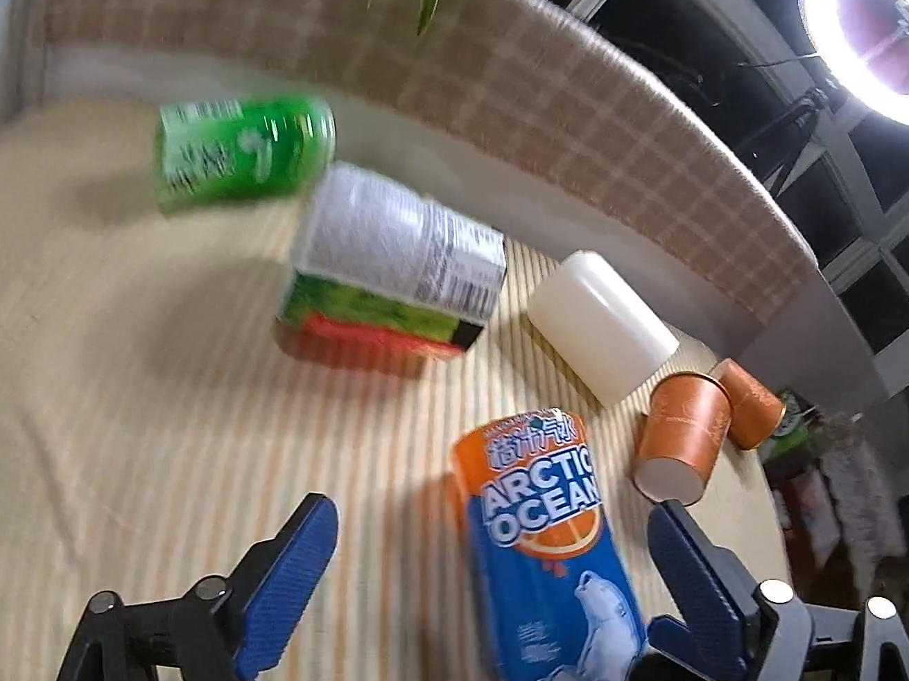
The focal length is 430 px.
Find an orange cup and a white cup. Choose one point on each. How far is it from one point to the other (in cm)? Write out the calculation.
Orange cup: at (688, 406), depth ≈ 28.2 cm
White cup: at (584, 309), depth ≈ 27.2 cm
Offset across the image ≈ 10.3 cm
Depth offset = 28.2 - 27.2 = 1.0 cm
Straight-line distance = sqrt(offset across the image^2 + depth offset^2) = sqrt(10.3^2 + 1.0^2) = 10.3 cm
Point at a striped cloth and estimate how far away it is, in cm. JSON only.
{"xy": [126, 427], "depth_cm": 13.5}
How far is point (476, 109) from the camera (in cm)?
28.5
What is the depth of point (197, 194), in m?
0.19
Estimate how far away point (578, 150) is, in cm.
32.1
